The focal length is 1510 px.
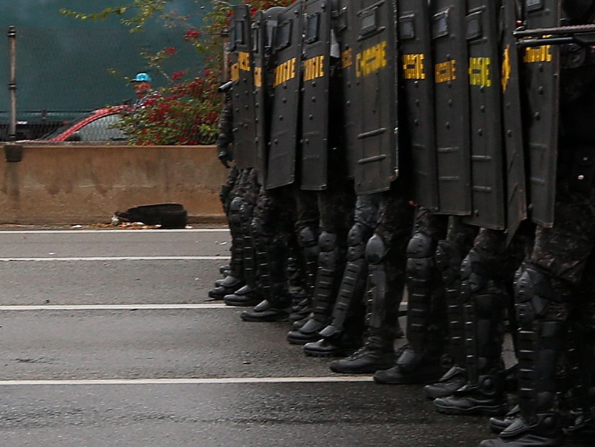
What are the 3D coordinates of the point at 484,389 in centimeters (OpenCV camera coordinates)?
(80, 70, 645)

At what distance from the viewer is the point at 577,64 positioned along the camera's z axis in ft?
17.7

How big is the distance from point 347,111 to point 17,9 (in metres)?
16.3

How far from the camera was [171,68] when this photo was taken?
830 inches

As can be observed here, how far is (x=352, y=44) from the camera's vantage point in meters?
7.54

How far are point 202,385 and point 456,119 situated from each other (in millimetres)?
1834

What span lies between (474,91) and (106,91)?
15952 mm

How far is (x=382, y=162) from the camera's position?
711 centimetres

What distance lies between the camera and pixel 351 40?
7544 mm

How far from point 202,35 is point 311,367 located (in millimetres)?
11606

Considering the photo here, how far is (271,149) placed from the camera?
8953 mm

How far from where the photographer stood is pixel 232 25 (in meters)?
10.1

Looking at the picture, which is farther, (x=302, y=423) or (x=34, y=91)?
(x=34, y=91)

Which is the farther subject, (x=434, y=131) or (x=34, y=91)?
(x=34, y=91)

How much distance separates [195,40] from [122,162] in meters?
3.03

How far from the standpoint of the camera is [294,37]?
8.44 metres

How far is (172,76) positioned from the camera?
19.6m

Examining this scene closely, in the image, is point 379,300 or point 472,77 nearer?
point 472,77

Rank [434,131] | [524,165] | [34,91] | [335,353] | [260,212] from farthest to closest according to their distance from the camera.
[34,91], [260,212], [335,353], [434,131], [524,165]

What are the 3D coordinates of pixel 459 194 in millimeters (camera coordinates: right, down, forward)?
(681, -120, 6382)

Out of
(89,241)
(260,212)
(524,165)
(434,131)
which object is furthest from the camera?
(89,241)

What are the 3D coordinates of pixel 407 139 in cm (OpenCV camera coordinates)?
(51, -39, 705)

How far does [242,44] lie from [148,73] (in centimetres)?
1187
